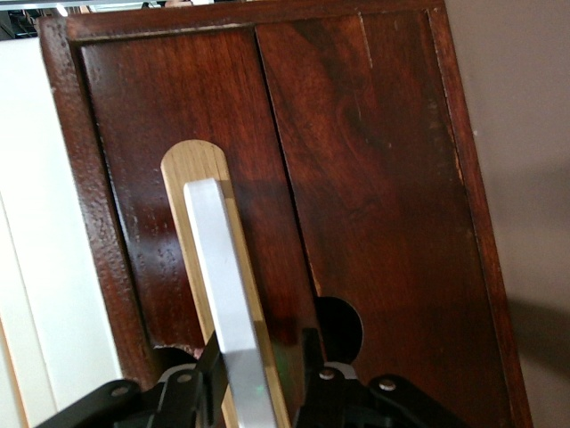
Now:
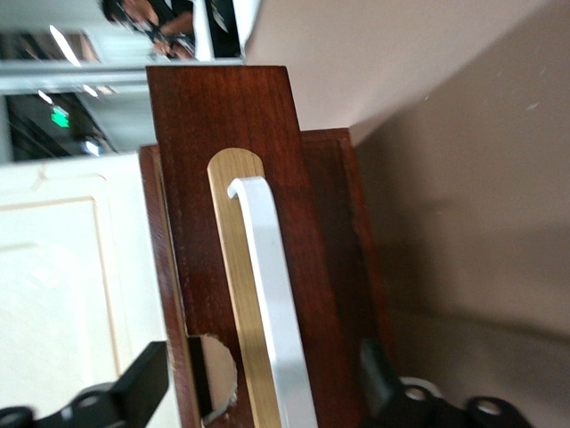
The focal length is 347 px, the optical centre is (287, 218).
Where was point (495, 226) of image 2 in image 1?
out of view
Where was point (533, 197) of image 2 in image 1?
out of view
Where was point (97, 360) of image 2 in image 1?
out of view
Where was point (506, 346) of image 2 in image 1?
out of view
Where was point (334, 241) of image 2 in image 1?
[422, 197]
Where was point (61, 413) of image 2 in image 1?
on the gripper
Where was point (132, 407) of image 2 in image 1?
on the gripper
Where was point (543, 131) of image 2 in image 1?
out of view
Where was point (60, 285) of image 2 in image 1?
out of view
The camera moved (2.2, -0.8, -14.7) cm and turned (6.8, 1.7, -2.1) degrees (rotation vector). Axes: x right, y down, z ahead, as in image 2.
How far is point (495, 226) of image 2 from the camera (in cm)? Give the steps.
Same point in image 1: out of view, so can't triangulate
Depth ≈ 19.1 cm
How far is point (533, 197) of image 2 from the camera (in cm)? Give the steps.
Same point in image 1: out of view, so can't triangulate
Depth ≈ 16.7 cm
